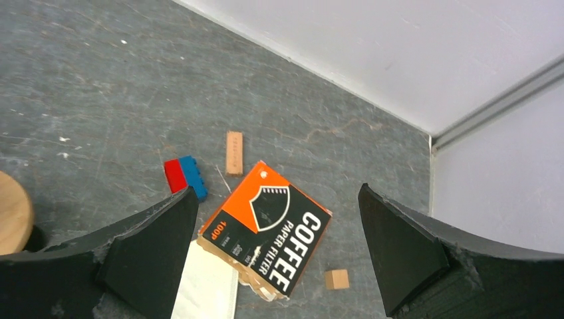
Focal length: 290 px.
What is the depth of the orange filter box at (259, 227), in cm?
37.4
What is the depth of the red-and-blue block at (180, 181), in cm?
38.1
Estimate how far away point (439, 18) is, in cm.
47.4
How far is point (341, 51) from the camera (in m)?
0.577
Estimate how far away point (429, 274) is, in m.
0.080
